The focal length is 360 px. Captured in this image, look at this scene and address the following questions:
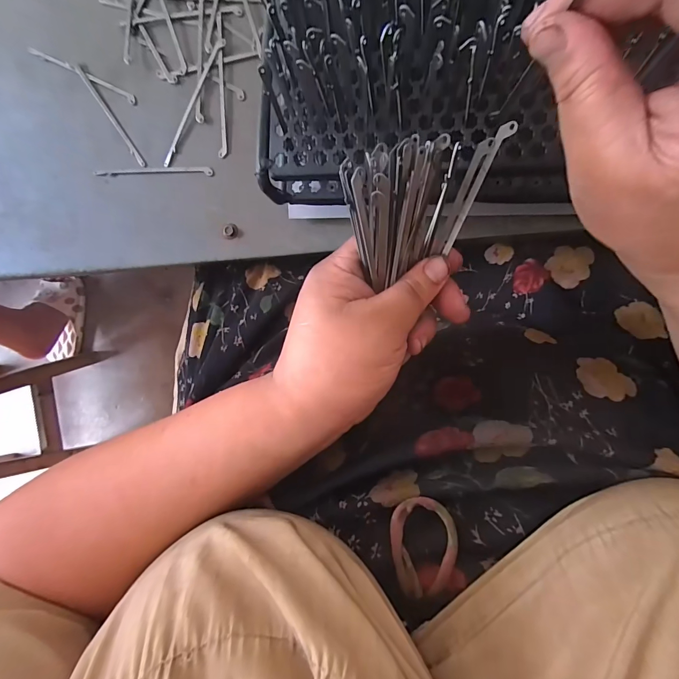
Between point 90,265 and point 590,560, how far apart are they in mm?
414

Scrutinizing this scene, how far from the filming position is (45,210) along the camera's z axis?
1.092ft

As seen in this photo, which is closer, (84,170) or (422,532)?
(422,532)

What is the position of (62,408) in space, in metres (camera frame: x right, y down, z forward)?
(-0.674, 0.168, 0.876)

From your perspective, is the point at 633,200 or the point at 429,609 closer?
the point at 633,200

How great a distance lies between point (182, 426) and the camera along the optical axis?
0.669 ft

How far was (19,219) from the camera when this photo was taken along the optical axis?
1.093 ft

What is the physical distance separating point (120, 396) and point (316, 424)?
93.9cm

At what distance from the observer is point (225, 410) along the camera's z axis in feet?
0.650

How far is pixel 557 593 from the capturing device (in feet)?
0.478

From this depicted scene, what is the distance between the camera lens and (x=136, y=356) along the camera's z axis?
3.025 ft

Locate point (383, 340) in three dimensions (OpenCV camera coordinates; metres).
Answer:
(0.021, 0.000, 0.176)

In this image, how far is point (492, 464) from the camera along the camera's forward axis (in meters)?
0.202

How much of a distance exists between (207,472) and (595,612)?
17.7 centimetres

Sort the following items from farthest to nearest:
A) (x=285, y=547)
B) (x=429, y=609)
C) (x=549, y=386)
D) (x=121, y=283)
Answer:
(x=121, y=283) > (x=549, y=386) > (x=429, y=609) > (x=285, y=547)

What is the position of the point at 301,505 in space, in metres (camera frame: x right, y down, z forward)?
(-0.023, 0.099, 0.215)

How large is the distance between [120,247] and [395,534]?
331 mm

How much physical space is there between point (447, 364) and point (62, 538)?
0.243 meters

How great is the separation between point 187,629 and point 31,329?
0.997m

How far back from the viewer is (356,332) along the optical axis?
0.174 metres

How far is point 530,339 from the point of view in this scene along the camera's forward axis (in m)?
0.261

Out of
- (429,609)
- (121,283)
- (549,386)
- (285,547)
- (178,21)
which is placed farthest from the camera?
(121,283)

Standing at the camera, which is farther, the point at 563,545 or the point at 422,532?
the point at 422,532
